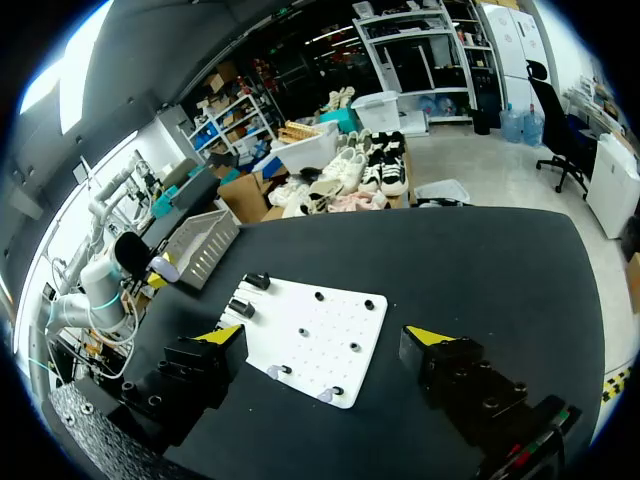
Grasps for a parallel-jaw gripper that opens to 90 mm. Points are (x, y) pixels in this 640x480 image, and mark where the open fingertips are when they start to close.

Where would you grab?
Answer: [[245, 283], [277, 287]]

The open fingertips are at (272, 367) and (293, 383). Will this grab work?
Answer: Yes

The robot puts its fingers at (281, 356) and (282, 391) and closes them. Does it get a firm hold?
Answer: Yes

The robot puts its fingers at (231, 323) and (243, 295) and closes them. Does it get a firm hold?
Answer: Yes

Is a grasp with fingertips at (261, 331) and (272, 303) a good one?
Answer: No

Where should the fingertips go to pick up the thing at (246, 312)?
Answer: [[239, 322], [252, 300]]

